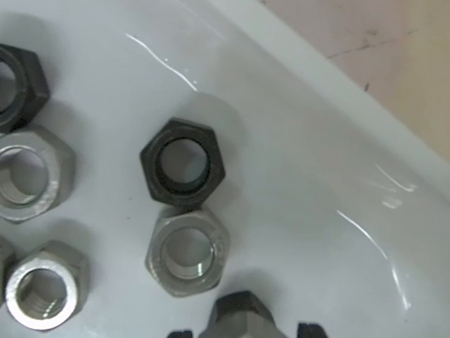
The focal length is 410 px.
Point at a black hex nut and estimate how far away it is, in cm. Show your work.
Position in the image: (169, 191)
Opposite edges: (153, 198), (213, 130)
Size in pixels = sqrt((213 - 153)^2 + (198 - 130)^2) = 91 px
Actual size ≈ 2.6 cm
Distance = focal length * actual size / size in pixels = 410 * 2.6 / 91 = 11.7 cm
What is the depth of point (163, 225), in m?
0.125
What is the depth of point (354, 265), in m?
0.140
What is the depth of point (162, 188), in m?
0.122
